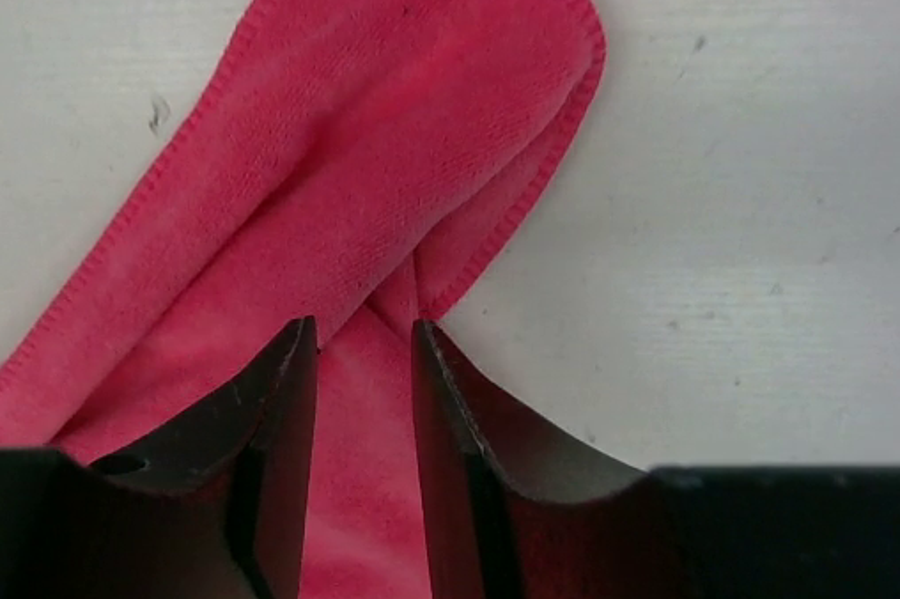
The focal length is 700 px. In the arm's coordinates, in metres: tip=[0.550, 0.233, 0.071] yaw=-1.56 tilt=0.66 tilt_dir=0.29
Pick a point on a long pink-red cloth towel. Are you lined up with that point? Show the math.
Long pink-red cloth towel: pixel (399, 91)
Going straight down, the gripper lands at: (398, 279)
Error right in the image ≈ 0.001 m
Error up in the image ≈ 0.050 m
Image right, in the arm's axes = (cos(yaw), sin(yaw)) = (cos(-1.56), sin(-1.56)) = (0.011, -1.000)
Image up, in the arm's axes = (-sin(yaw), cos(yaw)) = (1.000, 0.011)
Move = error right × image right + error up × image up = 0.001 × (0.011, -1.000) + 0.050 × (1.000, 0.011) = (0.050, 0.000) m
Goal = tip + move = (0.550, 0.233) + (0.050, 0.000) = (0.600, 0.233) m
Length of the move = √(0.050² + 0.000²) = 0.050 m
Lined up (within 0.02 m)? 0.050 ≥ 0.02, so no
